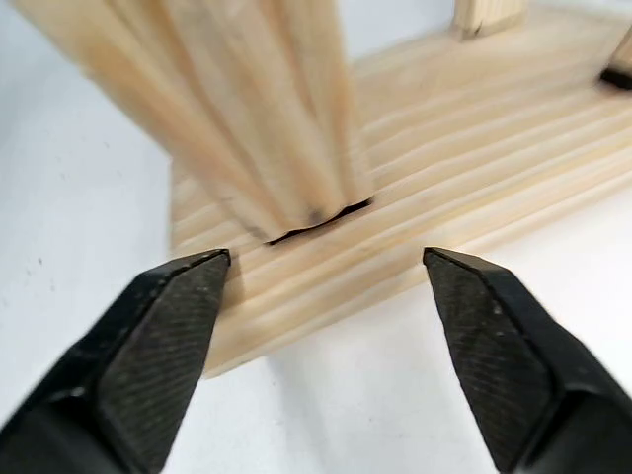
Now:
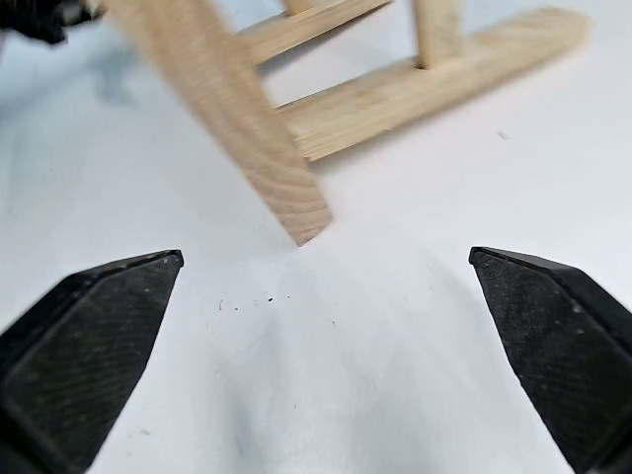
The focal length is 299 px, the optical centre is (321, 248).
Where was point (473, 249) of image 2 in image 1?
on the gripper
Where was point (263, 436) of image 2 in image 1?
out of view
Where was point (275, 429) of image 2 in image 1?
out of view
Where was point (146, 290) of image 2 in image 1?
on the gripper
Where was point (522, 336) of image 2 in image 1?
on the gripper
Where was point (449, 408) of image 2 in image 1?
out of view
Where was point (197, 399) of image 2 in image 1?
out of view
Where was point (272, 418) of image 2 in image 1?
out of view
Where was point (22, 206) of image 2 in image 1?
out of view
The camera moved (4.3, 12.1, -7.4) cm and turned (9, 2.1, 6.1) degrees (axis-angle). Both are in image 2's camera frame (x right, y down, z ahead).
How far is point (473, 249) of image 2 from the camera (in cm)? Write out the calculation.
Same point in image 1: it moves with the camera, so can't triangulate
Estimated depth ≈ 9.9 cm
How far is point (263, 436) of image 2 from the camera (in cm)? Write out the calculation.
Same point in image 1: out of view, so can't triangulate
Estimated depth ≈ 11.1 cm
